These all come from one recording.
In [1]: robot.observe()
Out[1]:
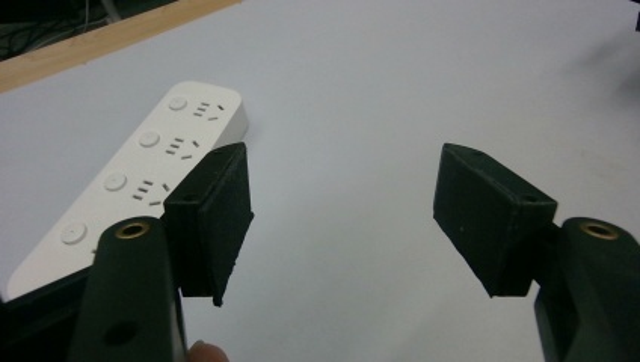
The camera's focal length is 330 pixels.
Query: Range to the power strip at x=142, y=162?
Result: About 24 cm.
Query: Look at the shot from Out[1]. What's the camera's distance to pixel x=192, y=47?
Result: About 38 cm.
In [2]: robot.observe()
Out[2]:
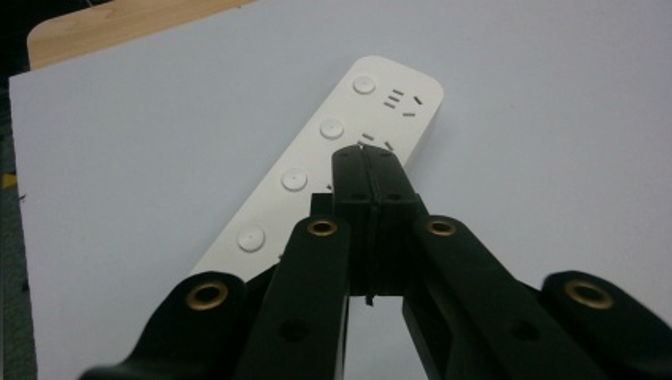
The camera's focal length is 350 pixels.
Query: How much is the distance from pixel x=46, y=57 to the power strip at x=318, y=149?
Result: About 30 cm.
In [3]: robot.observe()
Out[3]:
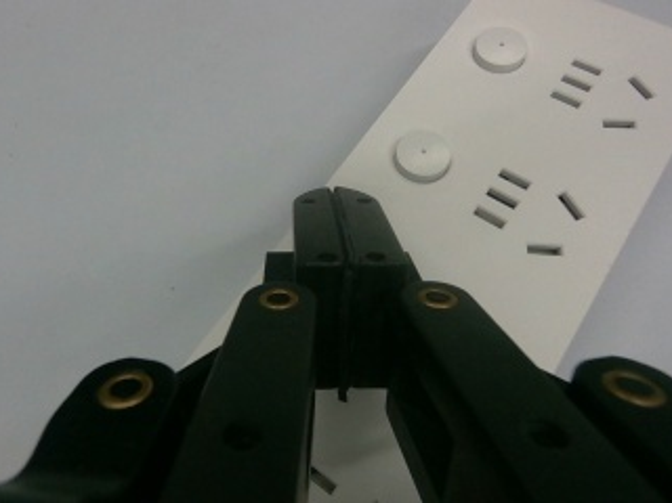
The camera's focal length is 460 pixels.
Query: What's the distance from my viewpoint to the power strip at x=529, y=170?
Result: About 12 cm.
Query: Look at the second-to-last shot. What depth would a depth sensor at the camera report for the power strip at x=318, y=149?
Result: About 21 cm.
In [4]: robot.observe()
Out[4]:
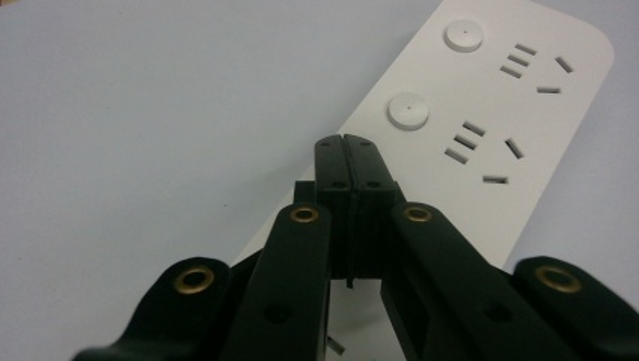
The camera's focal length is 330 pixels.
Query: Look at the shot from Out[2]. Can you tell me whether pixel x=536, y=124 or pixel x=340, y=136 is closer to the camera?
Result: Pixel x=340, y=136.
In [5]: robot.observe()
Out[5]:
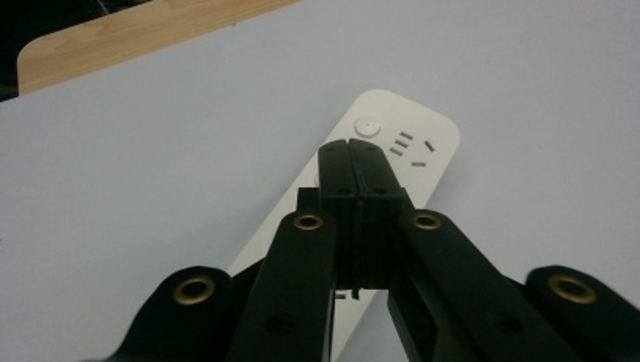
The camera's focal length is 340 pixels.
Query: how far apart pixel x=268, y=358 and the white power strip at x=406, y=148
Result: About 16 cm.
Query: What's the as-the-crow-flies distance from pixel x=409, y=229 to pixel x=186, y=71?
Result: About 25 cm.
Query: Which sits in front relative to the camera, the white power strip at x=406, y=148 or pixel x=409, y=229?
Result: Pixel x=409, y=229.
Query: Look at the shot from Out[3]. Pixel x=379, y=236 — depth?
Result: About 9 cm.
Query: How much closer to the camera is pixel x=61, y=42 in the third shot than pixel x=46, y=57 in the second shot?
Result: 14 cm.
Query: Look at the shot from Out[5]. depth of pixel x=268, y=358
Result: About 5 cm.
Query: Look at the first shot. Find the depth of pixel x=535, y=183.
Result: About 27 cm.
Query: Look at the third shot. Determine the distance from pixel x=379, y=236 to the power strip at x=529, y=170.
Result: About 5 cm.
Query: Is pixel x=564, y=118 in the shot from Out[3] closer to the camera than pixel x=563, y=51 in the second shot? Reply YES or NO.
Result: YES.
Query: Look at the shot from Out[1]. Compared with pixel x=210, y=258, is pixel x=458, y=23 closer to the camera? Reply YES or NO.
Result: NO.
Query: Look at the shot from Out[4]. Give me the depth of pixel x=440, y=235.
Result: About 7 cm.
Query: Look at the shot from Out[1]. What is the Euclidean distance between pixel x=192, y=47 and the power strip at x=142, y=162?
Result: About 20 cm.
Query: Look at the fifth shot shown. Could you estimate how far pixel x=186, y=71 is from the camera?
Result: About 27 cm.
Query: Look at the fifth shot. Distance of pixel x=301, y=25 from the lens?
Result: About 29 cm.
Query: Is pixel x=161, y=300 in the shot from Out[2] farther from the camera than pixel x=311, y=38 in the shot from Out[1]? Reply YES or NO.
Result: NO.
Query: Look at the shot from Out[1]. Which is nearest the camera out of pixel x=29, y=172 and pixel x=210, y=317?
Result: Pixel x=210, y=317.
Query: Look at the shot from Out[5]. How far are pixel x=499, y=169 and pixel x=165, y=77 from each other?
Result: About 25 cm.
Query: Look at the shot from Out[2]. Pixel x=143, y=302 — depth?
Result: About 20 cm.
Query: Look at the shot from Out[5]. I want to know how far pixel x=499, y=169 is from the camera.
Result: About 22 cm.
